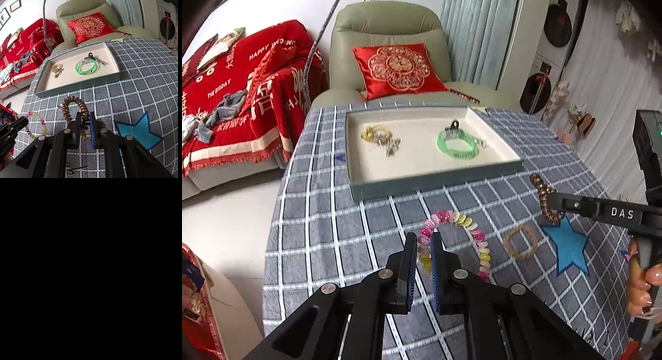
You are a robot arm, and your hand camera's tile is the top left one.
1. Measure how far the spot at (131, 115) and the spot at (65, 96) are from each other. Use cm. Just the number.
19.7
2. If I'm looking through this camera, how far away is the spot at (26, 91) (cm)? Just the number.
133.3
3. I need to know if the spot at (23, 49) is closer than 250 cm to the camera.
yes
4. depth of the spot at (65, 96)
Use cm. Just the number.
25.5
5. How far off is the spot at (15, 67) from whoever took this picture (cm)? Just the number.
90.8
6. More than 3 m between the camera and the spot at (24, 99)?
no
